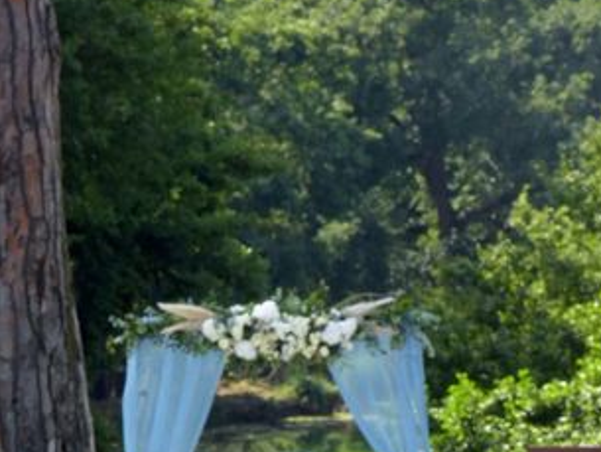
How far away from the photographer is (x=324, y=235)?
7679cm

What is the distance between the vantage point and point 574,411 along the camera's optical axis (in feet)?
109

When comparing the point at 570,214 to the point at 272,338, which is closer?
the point at 272,338

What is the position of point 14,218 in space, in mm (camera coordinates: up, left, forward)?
(41, 1482, 21831)

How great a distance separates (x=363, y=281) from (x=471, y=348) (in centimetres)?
4062

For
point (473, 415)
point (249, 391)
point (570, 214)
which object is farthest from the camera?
point (249, 391)

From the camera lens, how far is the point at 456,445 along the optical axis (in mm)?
33633

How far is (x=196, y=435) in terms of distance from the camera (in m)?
21.9

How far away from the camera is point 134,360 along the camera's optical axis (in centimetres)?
2199

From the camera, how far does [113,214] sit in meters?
38.6

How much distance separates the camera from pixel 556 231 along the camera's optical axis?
4368cm

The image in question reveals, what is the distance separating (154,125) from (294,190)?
106ft

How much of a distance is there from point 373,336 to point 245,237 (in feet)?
155

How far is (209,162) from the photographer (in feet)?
153

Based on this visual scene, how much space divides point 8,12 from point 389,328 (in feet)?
8.61

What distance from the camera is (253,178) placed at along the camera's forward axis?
4921 cm

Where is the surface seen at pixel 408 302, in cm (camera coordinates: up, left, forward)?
(-40, -56, 2189)

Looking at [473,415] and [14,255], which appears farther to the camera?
[473,415]

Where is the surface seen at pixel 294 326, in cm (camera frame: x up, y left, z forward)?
(-51, 3, 2141)

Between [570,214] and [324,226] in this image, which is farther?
[324,226]

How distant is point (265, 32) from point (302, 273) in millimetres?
4594

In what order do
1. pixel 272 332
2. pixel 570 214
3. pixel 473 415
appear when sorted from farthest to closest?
pixel 570 214, pixel 473 415, pixel 272 332

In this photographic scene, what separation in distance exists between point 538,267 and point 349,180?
35.4 m
